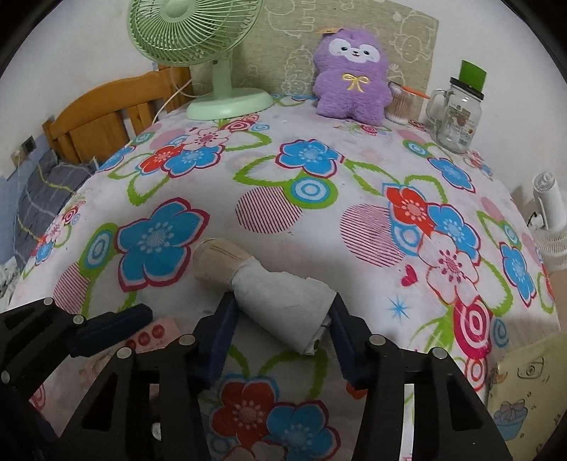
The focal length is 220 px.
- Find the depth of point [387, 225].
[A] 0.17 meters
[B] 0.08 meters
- A
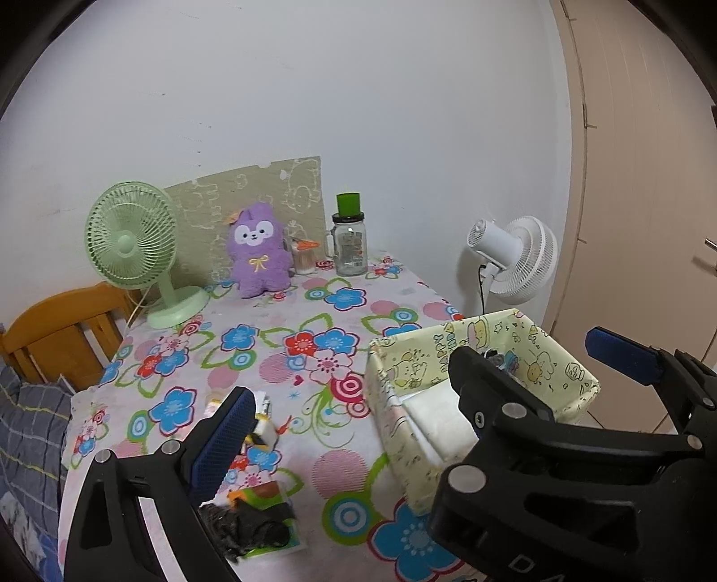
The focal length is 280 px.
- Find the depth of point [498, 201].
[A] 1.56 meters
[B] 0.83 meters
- B
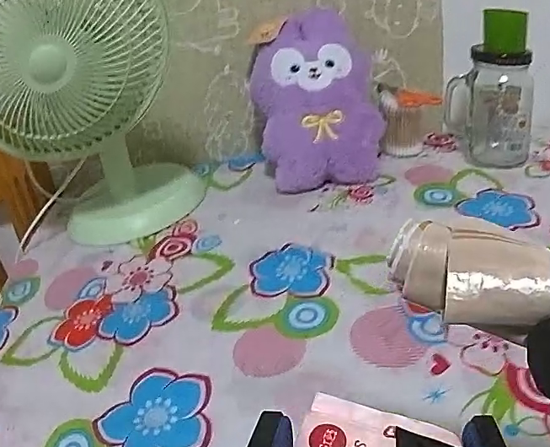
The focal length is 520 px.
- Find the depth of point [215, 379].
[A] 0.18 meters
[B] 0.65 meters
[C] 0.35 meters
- C
